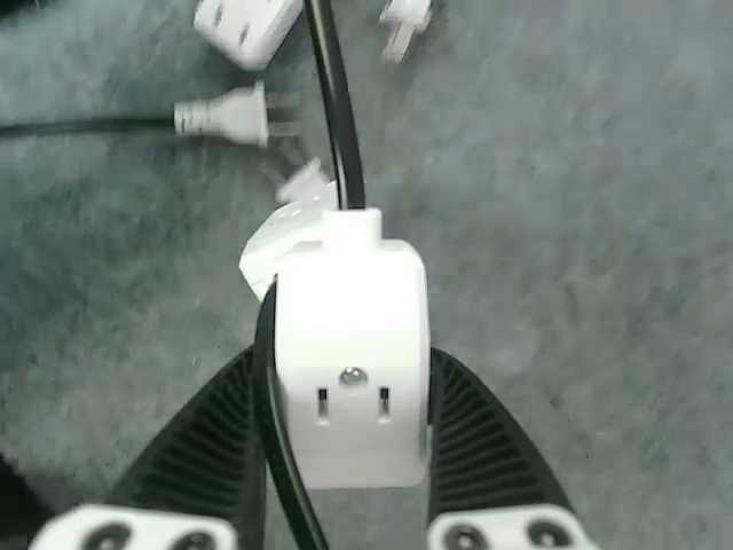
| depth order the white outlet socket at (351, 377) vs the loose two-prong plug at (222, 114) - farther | the loose two-prong plug |
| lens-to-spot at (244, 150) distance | 0.23 m |
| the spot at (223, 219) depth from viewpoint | 0.24 m |
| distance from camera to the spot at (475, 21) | 0.23 m |
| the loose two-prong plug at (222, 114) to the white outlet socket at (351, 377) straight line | 0.15 m |
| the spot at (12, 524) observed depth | 0.26 m |
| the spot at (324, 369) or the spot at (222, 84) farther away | the spot at (222, 84) |
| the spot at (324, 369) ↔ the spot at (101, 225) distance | 0.17 m |
